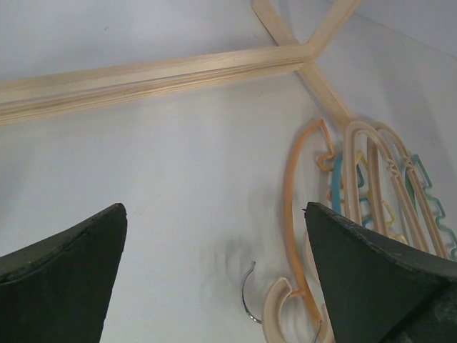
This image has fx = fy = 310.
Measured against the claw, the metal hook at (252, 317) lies right.
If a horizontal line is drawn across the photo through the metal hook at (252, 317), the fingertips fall above it.
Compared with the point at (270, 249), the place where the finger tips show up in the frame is higher.
